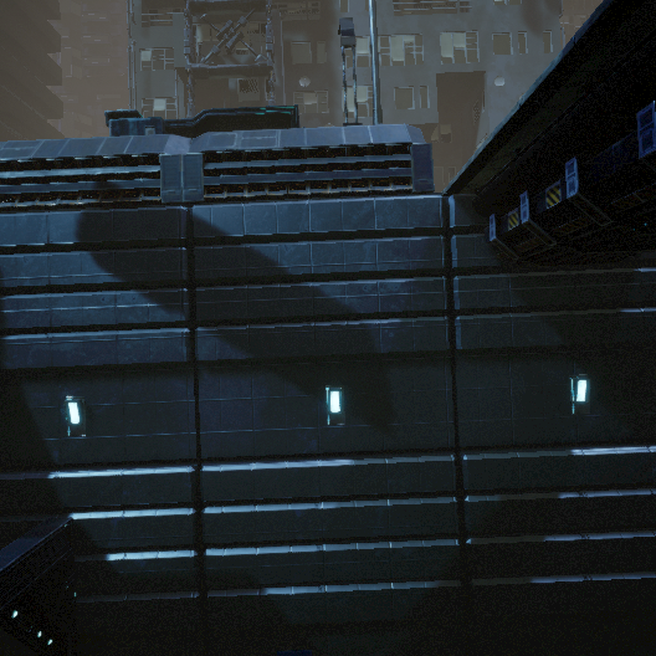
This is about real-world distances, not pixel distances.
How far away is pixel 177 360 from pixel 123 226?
3.32 meters

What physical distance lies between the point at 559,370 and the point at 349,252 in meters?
5.61

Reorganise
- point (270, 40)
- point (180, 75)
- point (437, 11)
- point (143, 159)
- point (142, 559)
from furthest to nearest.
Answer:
point (437, 11), point (180, 75), point (270, 40), point (143, 159), point (142, 559)

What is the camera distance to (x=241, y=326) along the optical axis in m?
9.10

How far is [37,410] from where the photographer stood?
9.13m

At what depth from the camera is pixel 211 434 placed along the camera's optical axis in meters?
9.20

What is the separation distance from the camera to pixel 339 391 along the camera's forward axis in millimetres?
9161

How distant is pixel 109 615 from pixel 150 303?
7.08 meters

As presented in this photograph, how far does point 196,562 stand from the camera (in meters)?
8.99

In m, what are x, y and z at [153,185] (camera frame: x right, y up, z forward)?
(-4.18, 3.40, 9.40)

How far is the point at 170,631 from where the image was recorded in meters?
9.11

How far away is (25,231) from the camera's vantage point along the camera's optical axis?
8.99m

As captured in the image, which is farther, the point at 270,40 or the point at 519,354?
the point at 270,40

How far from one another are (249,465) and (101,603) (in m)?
4.51

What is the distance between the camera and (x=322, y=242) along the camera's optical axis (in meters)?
9.12

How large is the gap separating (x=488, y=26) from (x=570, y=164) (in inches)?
968

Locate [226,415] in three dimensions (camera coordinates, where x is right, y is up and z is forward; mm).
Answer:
(-2368, -2033, 9212)

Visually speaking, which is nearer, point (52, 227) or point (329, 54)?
point (52, 227)

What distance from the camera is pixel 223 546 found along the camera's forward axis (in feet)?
30.1

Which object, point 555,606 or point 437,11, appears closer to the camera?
point 555,606

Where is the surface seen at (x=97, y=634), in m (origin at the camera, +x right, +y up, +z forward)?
(-5.32, -7.05, 9.08)

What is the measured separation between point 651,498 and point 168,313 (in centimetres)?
1173

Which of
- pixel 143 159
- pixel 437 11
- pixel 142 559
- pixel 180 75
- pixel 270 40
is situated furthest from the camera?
pixel 437 11
